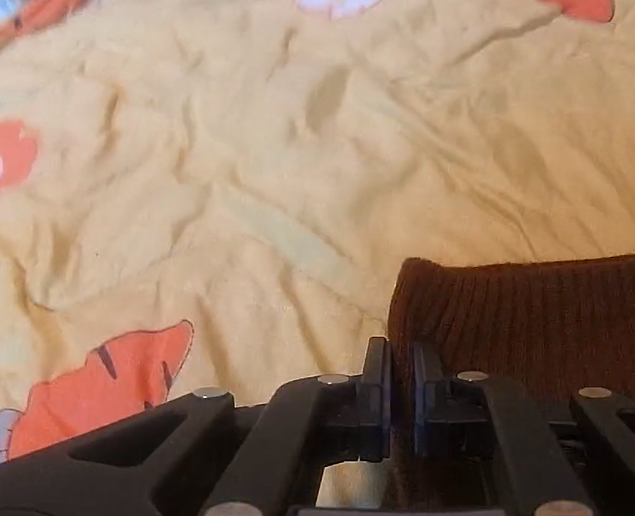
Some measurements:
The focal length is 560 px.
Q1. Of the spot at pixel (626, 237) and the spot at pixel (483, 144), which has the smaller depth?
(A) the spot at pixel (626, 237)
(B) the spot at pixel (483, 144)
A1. (A) the spot at pixel (626, 237)

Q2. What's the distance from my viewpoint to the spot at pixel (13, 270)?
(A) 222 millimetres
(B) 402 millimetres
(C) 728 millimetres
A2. (A) 222 millimetres

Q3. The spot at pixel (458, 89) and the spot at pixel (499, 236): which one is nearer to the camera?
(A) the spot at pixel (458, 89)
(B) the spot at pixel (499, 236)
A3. (B) the spot at pixel (499, 236)

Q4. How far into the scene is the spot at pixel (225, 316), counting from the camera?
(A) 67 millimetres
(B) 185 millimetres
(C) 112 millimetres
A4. (B) 185 millimetres

